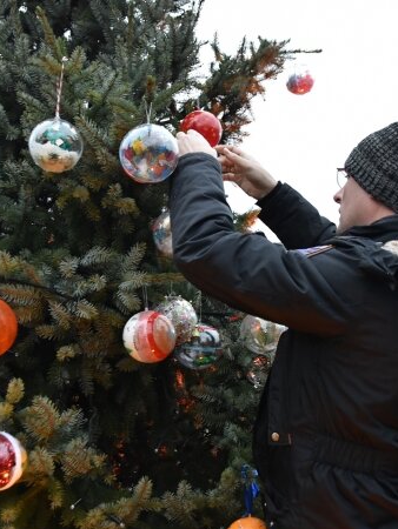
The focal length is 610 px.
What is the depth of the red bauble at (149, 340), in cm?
207.2
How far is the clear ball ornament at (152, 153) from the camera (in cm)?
188.9
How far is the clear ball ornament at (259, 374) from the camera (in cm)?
275.8
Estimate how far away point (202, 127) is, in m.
2.12
